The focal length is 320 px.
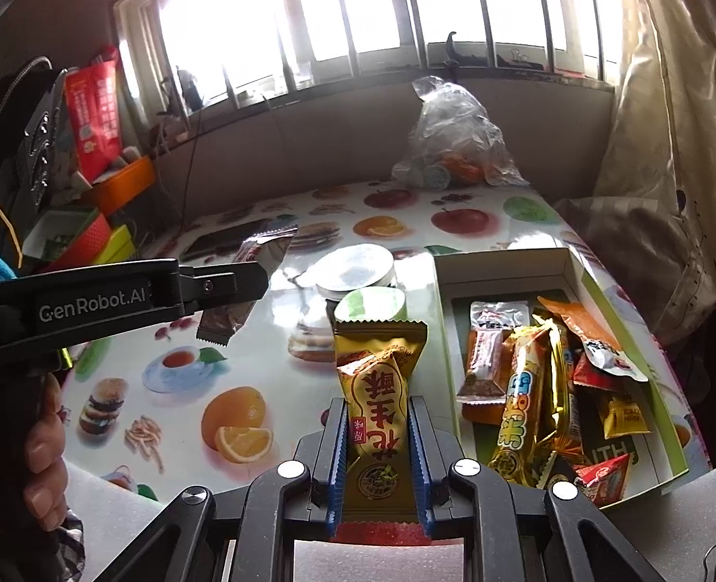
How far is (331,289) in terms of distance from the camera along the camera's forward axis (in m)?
0.26

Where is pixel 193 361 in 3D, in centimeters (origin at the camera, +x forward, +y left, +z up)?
(30.9, 17.8, -7.1)

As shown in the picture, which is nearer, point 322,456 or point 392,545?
point 322,456

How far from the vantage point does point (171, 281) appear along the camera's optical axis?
8.7 cm

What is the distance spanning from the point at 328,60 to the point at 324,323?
1.921 feet

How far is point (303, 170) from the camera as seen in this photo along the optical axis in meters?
0.67

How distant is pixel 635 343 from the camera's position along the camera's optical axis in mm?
169

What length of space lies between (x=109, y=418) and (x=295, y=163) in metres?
0.59

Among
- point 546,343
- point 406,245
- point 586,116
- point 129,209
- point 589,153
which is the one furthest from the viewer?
point 129,209

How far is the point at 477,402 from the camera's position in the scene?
19.2 centimetres

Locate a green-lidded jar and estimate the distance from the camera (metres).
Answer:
(373, 305), 0.222 metres

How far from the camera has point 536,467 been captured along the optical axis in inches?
5.73

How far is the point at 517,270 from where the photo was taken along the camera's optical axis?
296 millimetres

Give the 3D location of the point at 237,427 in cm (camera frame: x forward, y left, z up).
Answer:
(23.3, 10.1, -10.9)

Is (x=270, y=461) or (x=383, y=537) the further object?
(x=270, y=461)

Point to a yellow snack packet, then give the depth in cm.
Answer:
[378, 386], 11.0 cm

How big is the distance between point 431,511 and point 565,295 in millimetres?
282

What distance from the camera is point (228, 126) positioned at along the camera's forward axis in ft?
2.04

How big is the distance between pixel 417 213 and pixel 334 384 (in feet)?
1.02
